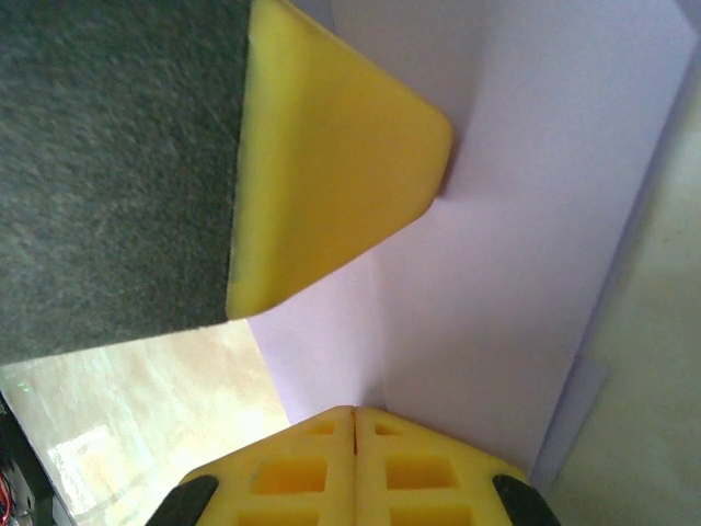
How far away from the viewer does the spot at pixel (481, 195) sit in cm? Seen from the camera, the spot at pixel (481, 195) lies at a depth of 6.9 centimeters.
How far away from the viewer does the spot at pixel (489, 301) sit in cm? Seen from the camera, the spot at pixel (489, 301) lies at a depth of 7.2 centimeters.
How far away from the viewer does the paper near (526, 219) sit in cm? Seen from the camera, the paper near (526, 219) lies at a depth of 6.6 centimeters.
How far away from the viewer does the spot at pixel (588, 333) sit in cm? Seen from the camera, the spot at pixel (588, 333) lies at a depth of 6.3 centimeters.
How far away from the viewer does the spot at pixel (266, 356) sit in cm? Seen from the camera, the spot at pixel (266, 356) lies at a depth of 11.1 centimeters.
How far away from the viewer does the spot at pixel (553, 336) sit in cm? Seen from the camera, the spot at pixel (553, 336) lies at a depth of 6.6 centimeters.
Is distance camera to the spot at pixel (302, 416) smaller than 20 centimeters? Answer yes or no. yes
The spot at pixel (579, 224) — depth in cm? The scene depth at the spot at pixel (579, 224) is 6.1 centimeters.
